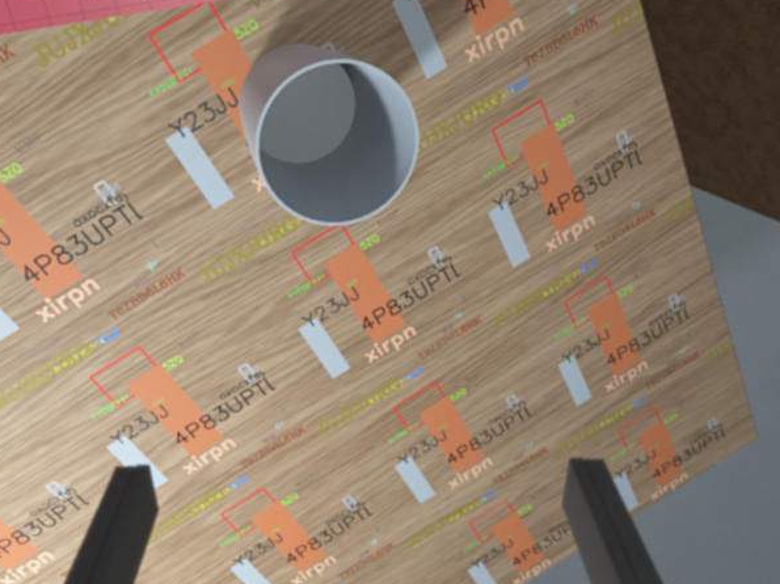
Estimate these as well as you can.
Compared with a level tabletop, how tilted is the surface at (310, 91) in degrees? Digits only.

0

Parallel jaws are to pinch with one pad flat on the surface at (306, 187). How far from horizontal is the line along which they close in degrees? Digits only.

2

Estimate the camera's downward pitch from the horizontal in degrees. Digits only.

59

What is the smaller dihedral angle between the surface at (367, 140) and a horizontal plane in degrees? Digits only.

88

